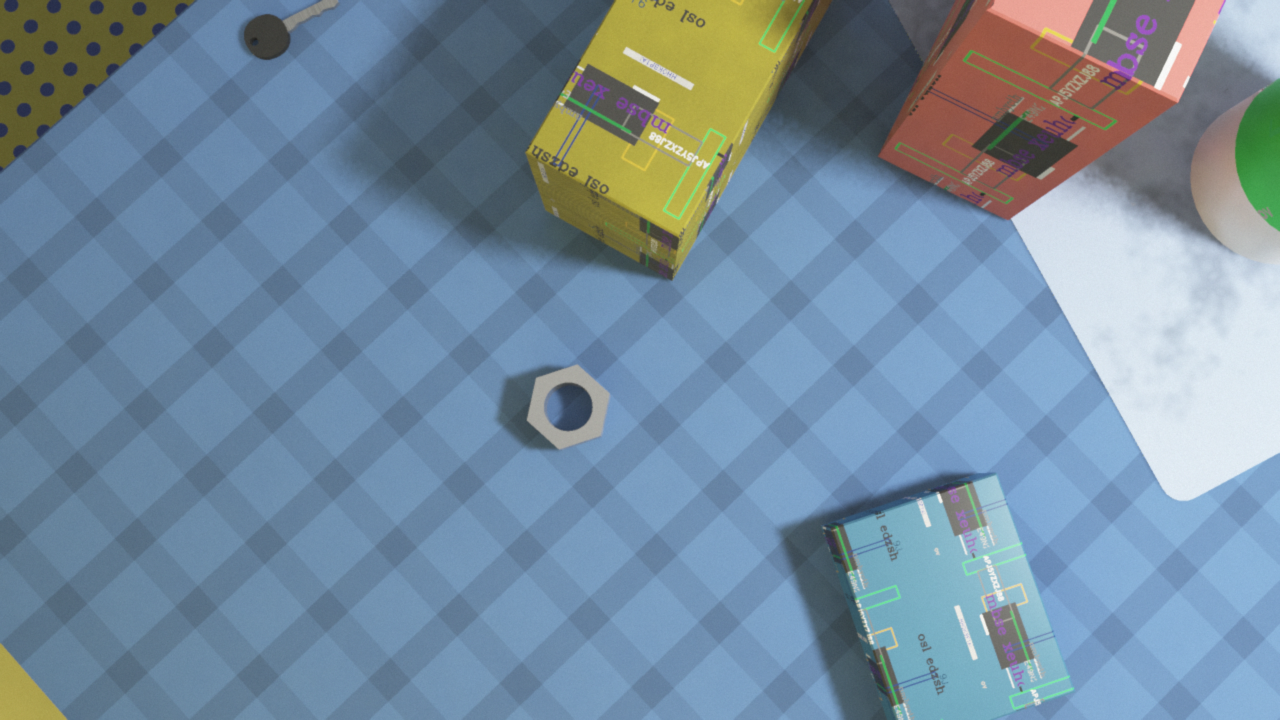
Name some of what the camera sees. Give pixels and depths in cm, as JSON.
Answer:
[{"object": "key", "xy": [279, 30], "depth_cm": 53.4}, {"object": "box", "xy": [948, 605], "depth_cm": 48.5}]

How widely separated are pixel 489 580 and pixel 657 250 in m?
0.162

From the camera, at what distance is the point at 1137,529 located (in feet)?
1.693

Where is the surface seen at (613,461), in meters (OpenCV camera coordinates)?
(-0.012, 0.044, 0.519)

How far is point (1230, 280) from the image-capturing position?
0.526 m

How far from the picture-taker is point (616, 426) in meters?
0.520

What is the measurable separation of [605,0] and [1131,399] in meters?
0.295

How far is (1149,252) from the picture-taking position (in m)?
0.527

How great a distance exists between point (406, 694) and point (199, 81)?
28.8 centimetres

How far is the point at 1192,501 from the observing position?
51.7cm

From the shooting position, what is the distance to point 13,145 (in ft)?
3.926

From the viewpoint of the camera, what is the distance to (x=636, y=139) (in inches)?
17.08

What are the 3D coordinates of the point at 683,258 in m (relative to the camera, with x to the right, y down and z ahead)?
(0.019, -0.044, 0.515)

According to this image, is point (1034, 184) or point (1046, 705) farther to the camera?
point (1046, 705)

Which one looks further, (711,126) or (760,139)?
(760,139)

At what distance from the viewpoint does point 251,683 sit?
509 millimetres

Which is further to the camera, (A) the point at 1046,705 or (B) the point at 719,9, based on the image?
(A) the point at 1046,705

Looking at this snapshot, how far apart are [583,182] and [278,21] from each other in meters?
0.196
